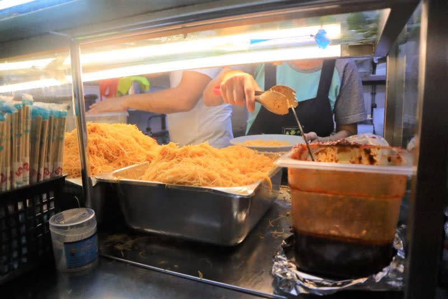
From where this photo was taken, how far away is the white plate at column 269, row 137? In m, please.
1.366 metres
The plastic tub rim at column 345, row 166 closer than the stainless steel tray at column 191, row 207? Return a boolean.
True
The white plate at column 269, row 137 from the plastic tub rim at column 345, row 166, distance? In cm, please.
73.9 centimetres
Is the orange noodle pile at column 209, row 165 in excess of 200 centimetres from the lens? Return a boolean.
False
